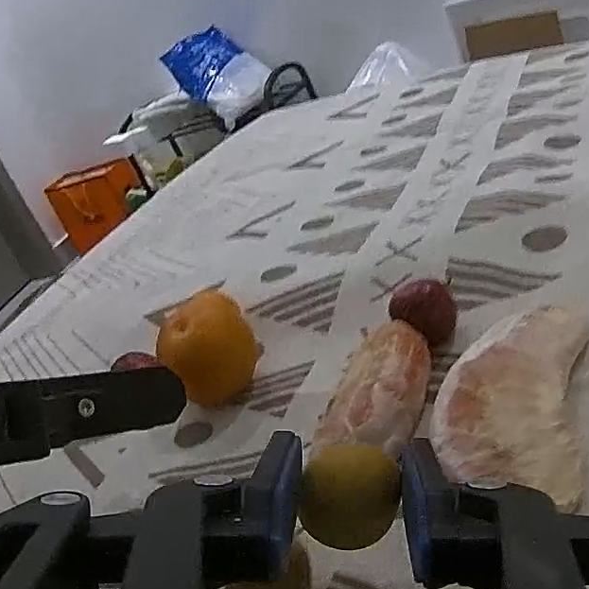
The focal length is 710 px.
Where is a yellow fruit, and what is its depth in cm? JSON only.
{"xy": [349, 495], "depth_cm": 12.0}
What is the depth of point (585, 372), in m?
0.212
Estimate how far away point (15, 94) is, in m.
2.508
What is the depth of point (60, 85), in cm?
237.7
